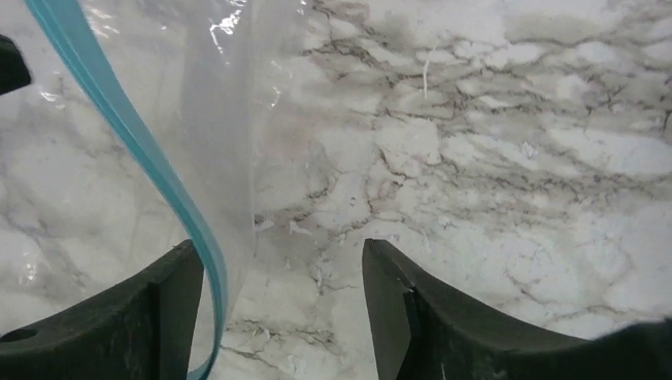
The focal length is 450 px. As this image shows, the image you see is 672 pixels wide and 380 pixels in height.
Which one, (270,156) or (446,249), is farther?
(270,156)

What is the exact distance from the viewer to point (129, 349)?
0.081 metres

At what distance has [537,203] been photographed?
0.285m

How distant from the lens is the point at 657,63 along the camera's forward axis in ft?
0.915

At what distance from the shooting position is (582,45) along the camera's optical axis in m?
0.287

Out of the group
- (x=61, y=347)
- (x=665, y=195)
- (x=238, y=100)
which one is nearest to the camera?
(x=61, y=347)

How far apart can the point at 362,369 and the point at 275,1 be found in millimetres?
267

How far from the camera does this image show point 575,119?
0.284m

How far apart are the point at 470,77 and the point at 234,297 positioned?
22.0 cm

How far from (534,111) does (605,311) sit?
0.127m

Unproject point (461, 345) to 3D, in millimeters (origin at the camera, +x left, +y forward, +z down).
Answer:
(-18, 64, 22)

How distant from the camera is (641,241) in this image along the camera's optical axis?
0.273m

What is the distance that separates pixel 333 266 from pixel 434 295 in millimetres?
212

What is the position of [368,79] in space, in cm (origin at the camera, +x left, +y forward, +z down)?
(-2.2, 31.0, -7.6)

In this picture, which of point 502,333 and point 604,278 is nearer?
point 502,333

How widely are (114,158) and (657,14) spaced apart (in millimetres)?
382

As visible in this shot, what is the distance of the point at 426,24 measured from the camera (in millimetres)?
306

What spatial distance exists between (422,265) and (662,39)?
0.646 ft

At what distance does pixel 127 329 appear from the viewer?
0.263 ft

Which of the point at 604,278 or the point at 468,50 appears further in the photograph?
the point at 468,50

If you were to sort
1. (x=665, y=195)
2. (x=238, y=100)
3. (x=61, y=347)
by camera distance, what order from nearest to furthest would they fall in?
(x=61, y=347) < (x=665, y=195) < (x=238, y=100)

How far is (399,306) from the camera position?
98 millimetres

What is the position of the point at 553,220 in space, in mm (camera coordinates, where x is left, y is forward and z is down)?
(-133, 282, 19)
